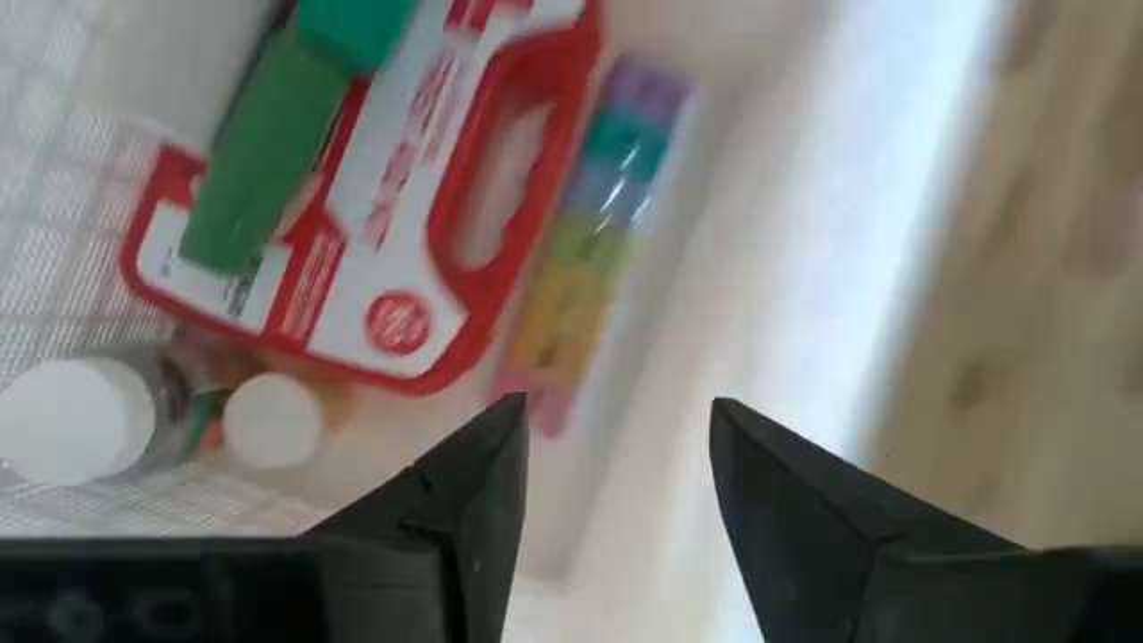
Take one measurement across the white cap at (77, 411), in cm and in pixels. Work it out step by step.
Physical size ~ 4.9 cm
Opposite edges: (77, 359), (77, 483)
Size in the image = 483 - 359 = 124 px
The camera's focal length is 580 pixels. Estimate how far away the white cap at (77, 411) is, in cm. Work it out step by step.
Distance from the camera = focal length * physical size / size in the image = 580 * 4.9 / 124 = 22.9 cm
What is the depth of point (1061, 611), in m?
0.039
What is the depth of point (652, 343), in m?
0.339
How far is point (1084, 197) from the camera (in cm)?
37.2
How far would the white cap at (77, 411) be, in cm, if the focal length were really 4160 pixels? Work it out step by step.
Distance from the camera = focal length * physical size / size in the image = 4160 * 4.9 / 124 = 164.4 cm
